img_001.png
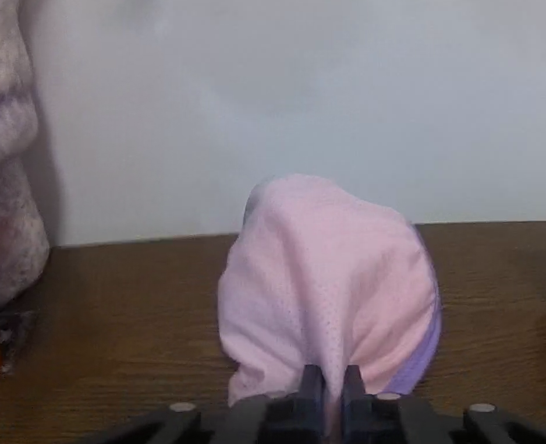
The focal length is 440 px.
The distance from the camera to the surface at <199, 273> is 27.5cm.
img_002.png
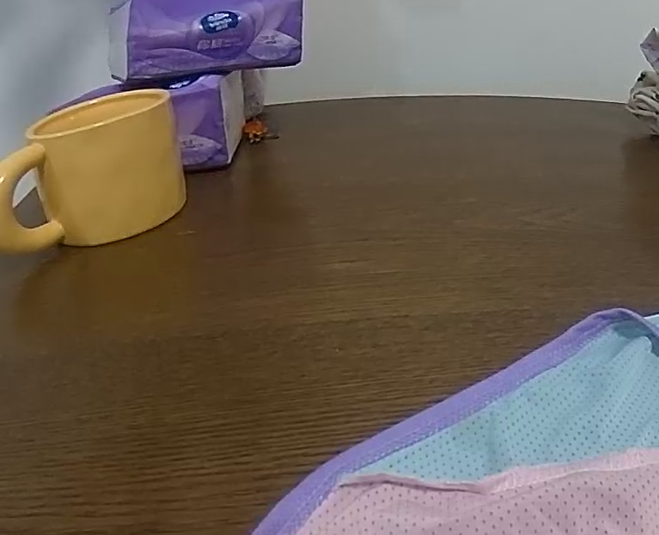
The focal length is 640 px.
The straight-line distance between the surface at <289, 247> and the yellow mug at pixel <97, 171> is 12.7cm.
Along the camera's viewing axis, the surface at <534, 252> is 32.8cm out.
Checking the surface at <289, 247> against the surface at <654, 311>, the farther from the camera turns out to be the surface at <289, 247>.
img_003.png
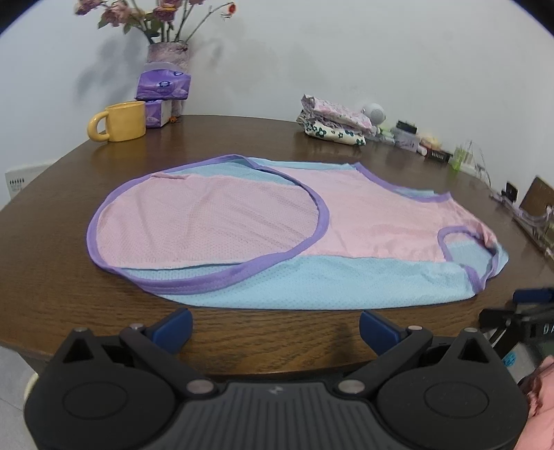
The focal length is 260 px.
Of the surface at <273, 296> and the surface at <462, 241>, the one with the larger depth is the surface at <462, 241>.
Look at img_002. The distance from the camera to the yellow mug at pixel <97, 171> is 36.2cm.
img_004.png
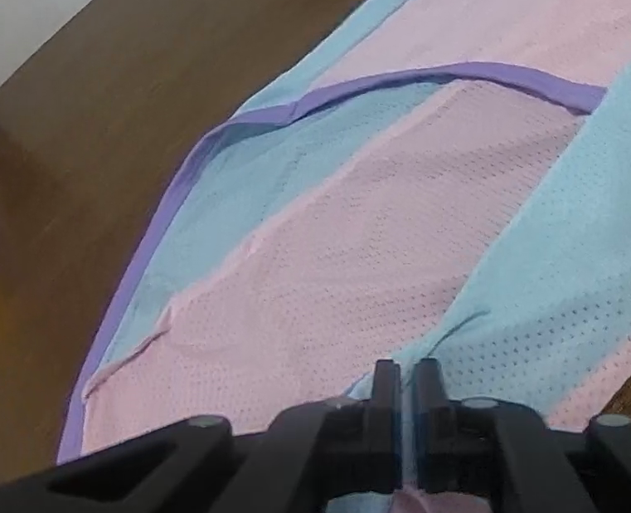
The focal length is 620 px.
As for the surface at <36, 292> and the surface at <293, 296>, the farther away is the surface at <36, 292>.
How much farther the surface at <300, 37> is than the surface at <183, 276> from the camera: 7.4cm.
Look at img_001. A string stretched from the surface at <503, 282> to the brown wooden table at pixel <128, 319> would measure 23.3cm.
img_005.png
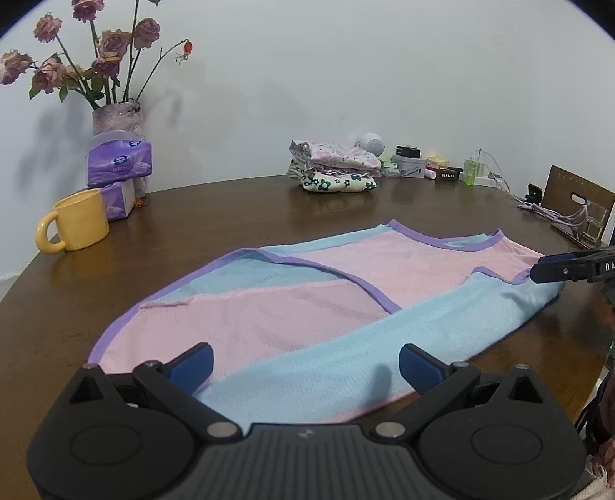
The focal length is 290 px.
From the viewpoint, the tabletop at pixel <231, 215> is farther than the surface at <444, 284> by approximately 17.1cm.
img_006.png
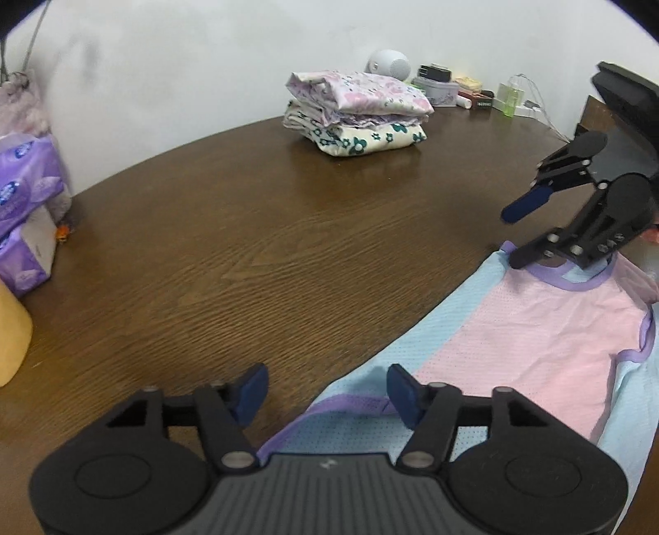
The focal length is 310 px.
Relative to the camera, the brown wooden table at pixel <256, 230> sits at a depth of 26.7cm.
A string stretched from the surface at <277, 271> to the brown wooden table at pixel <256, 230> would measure 5.9cm.
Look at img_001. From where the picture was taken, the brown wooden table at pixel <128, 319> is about 23.5cm away.
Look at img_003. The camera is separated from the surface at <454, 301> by 20.5cm.
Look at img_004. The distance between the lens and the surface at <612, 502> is 7.4cm.
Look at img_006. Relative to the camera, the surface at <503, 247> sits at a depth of 25.0cm.
